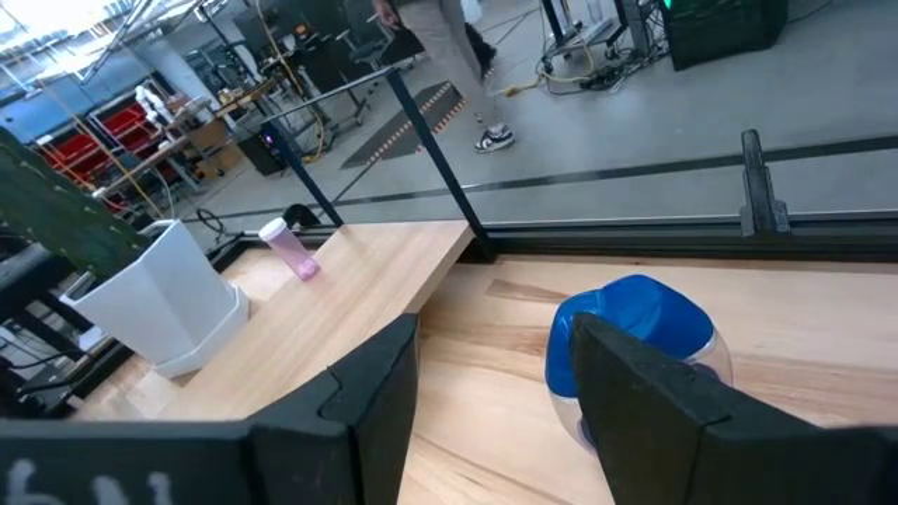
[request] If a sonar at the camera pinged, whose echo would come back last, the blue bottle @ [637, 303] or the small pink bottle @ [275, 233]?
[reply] The small pink bottle.
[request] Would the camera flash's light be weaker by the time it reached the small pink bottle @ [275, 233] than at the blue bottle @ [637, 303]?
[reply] Yes.
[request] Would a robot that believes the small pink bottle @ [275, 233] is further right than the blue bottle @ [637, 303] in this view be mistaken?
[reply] Yes.
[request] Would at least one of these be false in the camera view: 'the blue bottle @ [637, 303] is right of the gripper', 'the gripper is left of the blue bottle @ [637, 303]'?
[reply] No.
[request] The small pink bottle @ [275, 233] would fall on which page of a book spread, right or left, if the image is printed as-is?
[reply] Left.
